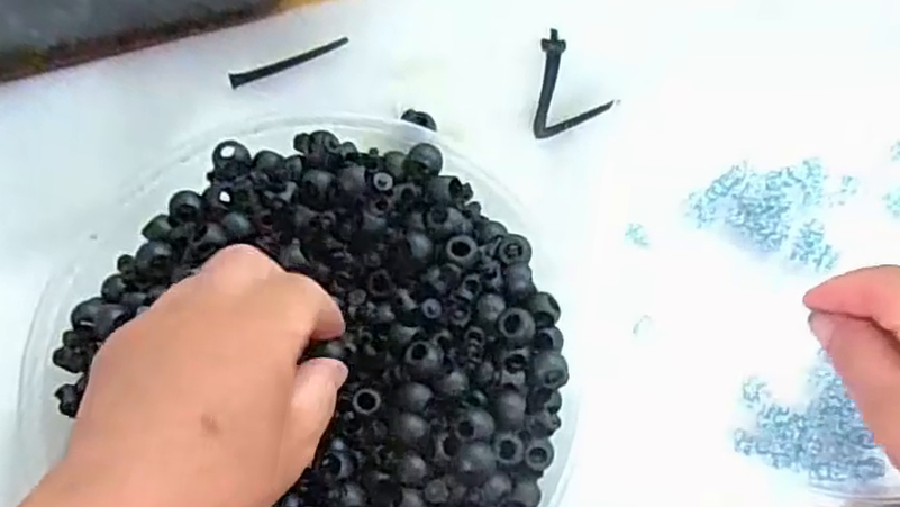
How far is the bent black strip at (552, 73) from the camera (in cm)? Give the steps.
Edge pixels: (551, 28), (551, 138)
Actual size ≈ 5.5 cm
Size in pixels = 138 - 28 = 110 px
Focal length ≈ 740 px
Distance = focal length · actual size / size in pixels = 740 · 5.5 / 110 = 37.0 cm
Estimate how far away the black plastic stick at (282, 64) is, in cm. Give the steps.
Edge pixels: (229, 82), (347, 44)
Actual size ≈ 6.3 cm
Size in pixels = √((347 - 229)² + (82 - 44)²) = 124 px
Distance = focal length · actual size / size in pixels = 740 · 6.3 / 124 = 37.6 cm
